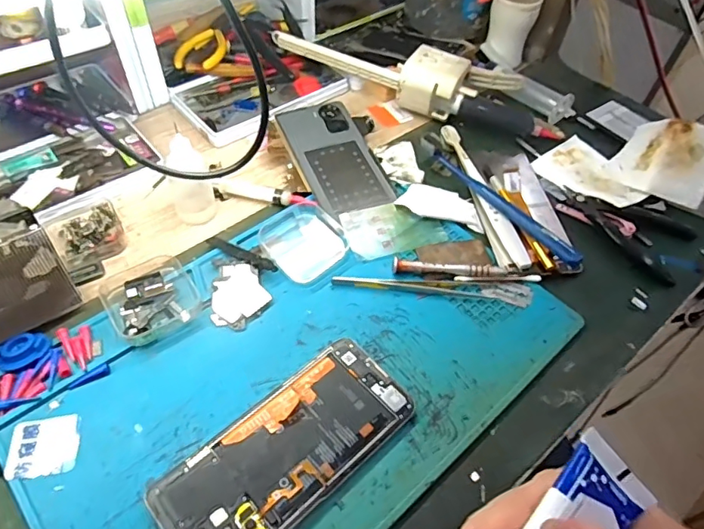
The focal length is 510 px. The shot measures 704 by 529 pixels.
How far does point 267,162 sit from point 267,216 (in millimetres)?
78

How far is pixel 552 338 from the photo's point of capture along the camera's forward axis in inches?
15.40

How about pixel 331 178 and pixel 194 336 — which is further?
pixel 331 178

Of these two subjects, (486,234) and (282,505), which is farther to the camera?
(486,234)

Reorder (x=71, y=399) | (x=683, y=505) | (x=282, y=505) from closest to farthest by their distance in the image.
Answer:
1. (x=282, y=505)
2. (x=71, y=399)
3. (x=683, y=505)

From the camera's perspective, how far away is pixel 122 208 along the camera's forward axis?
46.4cm

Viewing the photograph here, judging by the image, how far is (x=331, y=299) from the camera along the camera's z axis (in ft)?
1.340

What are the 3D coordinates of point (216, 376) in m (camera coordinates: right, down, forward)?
(-0.096, 0.079, 0.362)

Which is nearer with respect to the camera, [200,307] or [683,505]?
[200,307]

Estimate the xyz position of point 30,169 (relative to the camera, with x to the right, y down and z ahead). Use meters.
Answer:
(-0.302, -0.089, 0.482)

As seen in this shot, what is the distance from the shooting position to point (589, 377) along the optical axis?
0.378 meters

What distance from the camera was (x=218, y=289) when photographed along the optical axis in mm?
400

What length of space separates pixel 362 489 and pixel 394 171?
29.0 cm

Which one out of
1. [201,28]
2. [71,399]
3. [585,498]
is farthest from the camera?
[201,28]

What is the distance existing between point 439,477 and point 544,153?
0.358 meters

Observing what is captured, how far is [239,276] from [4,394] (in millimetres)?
175

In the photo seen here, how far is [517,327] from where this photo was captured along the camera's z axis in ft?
1.311

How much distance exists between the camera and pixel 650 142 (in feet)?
1.638

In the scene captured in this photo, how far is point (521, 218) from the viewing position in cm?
44.7

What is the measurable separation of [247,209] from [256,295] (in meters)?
0.100

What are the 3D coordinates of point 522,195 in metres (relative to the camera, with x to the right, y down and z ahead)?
(0.162, -0.066, 0.486)

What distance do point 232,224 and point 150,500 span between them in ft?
0.760

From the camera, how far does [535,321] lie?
404mm
